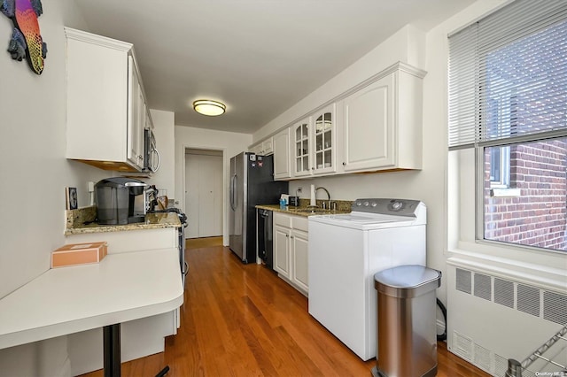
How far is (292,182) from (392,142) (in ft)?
7.51

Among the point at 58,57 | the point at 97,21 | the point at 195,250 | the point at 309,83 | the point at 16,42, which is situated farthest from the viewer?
the point at 195,250

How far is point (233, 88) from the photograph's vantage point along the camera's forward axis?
2971mm

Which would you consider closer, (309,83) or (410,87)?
(410,87)

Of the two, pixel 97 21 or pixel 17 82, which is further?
pixel 97 21

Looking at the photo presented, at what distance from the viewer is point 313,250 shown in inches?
81.9

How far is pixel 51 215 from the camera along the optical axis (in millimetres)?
1288

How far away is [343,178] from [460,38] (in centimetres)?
159

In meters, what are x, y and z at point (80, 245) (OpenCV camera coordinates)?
(-1.19, 0.33, 1.39)

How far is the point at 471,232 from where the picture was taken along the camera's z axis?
1713 mm

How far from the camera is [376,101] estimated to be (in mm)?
2002

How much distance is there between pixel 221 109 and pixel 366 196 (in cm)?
228

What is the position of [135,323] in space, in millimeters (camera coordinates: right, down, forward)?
(-975, 893, 1576)

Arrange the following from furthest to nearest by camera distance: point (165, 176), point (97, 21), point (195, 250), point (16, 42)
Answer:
point (195, 250)
point (165, 176)
point (97, 21)
point (16, 42)

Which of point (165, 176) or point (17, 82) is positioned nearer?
point (17, 82)

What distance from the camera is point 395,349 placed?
1.38 meters

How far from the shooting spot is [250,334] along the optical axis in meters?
1.88

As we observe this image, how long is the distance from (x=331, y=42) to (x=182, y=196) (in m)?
3.63

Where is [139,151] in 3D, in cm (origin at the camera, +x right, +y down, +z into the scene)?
(-128, -33, 212)

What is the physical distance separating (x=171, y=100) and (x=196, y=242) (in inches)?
120

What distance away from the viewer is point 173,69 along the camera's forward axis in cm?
252

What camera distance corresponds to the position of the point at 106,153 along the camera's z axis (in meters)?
1.58

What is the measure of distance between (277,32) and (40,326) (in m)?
2.18
